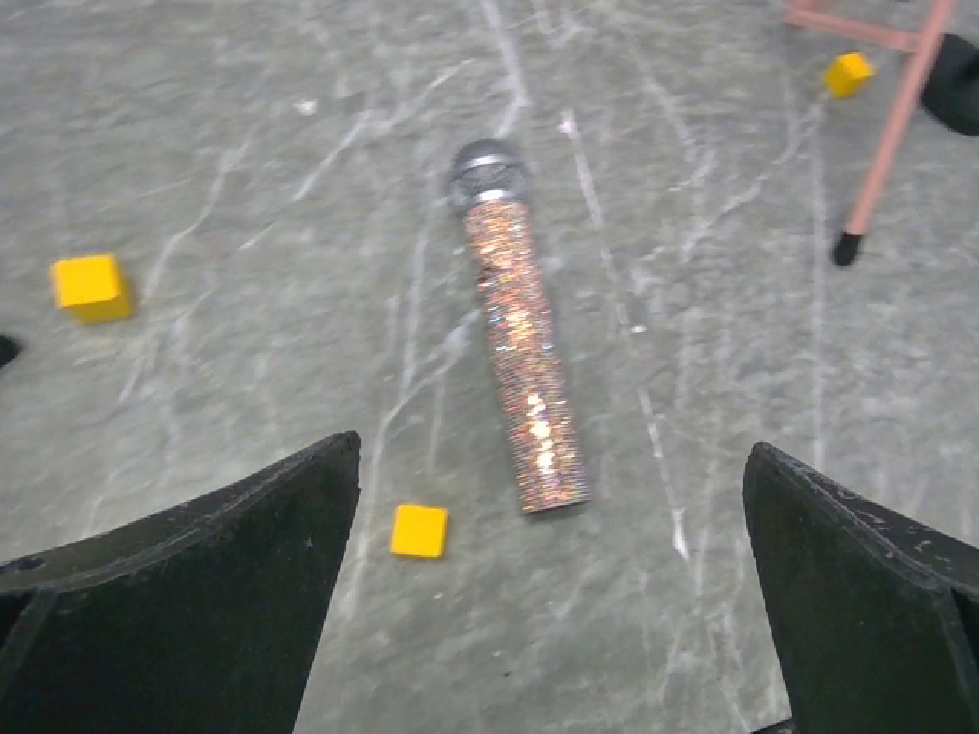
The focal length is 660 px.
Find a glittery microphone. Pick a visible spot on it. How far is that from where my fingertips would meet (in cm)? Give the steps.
Where the fingertips would meet: pixel (550, 448), depth ≈ 14.9 cm
Glittery microphone: pixel (522, 349), depth ≈ 37.6 cm
Ahead = object depth - fingertip depth = 37.6 - 14.9 = 22.7 cm
Right of the fingertips ≈ -2.5 cm
Down from the fingertips ≈ -3.0 cm
Total distance = √(ahead² + right² + down²) = √(22.7² + (-2.5)² + (-3.0)²) = 23.0 cm
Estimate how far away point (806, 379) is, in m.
0.473
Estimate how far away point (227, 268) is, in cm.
37.7
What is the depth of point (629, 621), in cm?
38.2
